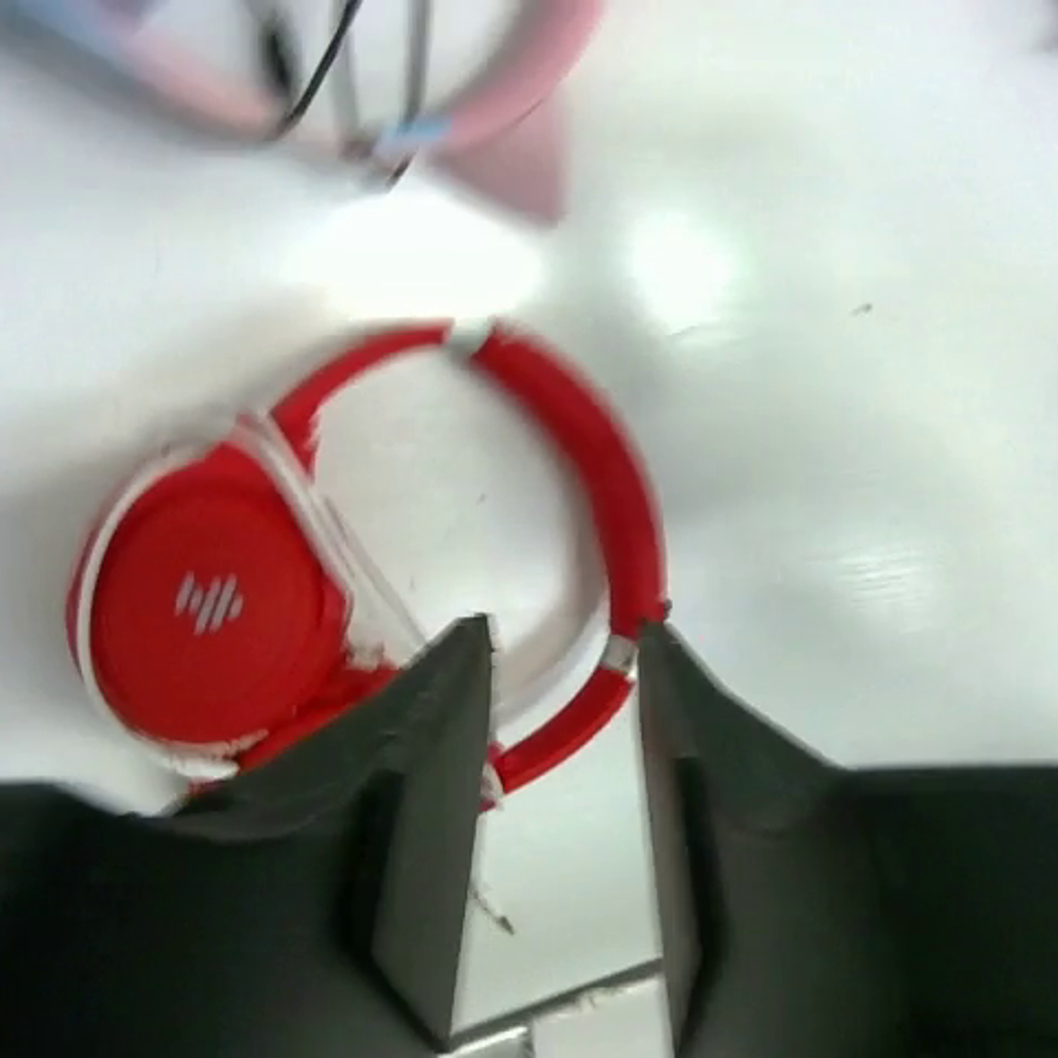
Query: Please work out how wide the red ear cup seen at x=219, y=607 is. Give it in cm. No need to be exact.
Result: 7
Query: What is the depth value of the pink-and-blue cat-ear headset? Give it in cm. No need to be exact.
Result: 28
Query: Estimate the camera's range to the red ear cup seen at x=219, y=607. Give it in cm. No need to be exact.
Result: 24
